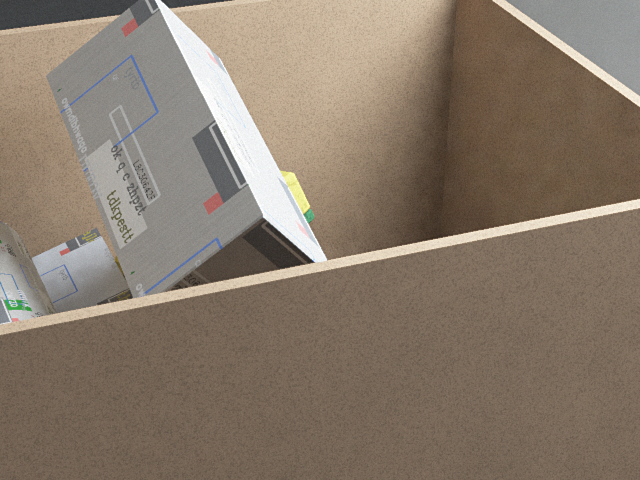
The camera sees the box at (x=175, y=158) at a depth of 27.2 inches.
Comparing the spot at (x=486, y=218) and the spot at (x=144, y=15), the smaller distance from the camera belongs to the spot at (x=144, y=15).
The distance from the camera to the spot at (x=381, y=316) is 24.8 inches.
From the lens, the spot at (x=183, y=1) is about 57.8 inches away.
